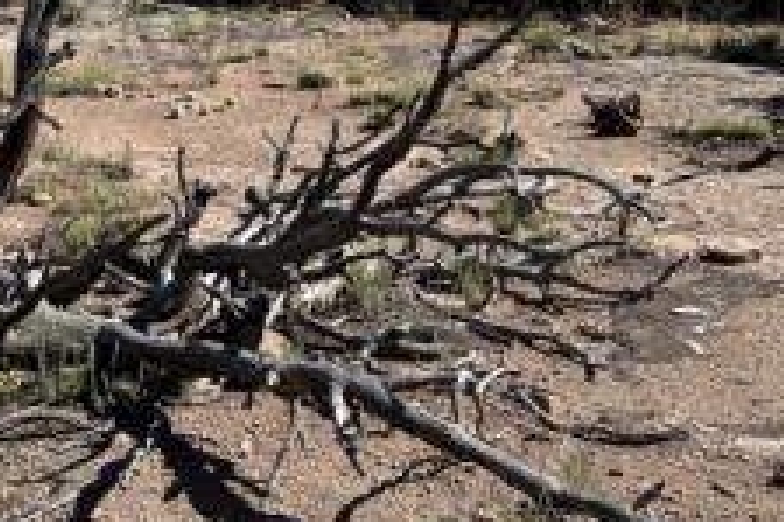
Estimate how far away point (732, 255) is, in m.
7.174
